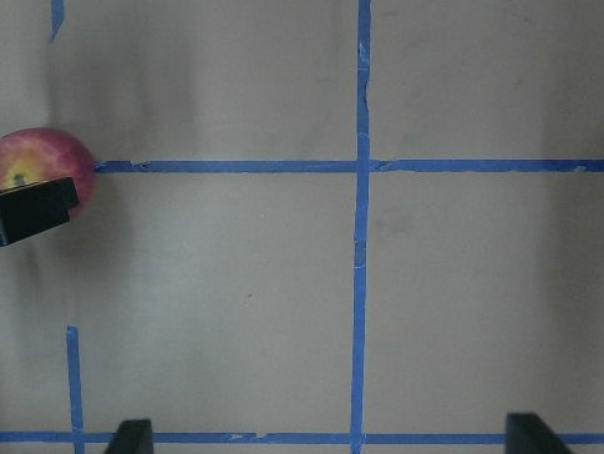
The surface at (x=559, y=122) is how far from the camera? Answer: 47.2 centimeters.
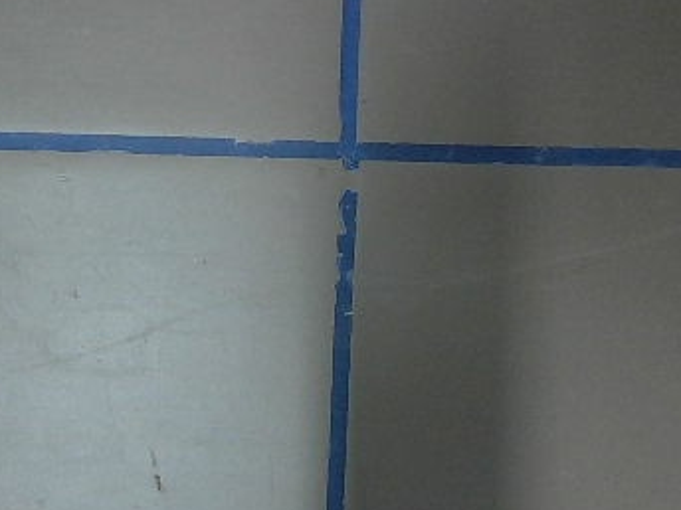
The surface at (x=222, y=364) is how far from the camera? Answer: 51.8 centimeters.
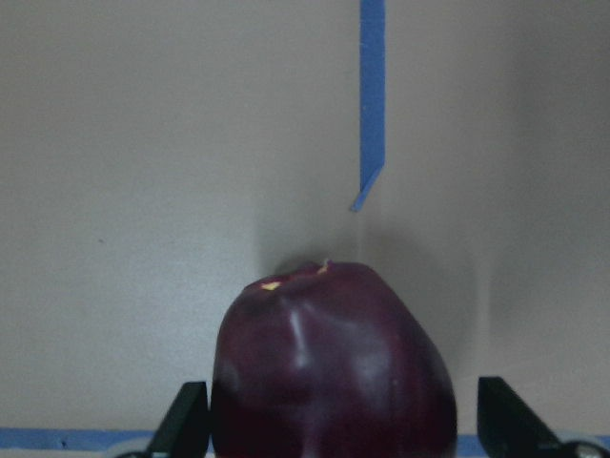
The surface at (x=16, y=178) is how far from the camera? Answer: 18.8 centimeters.
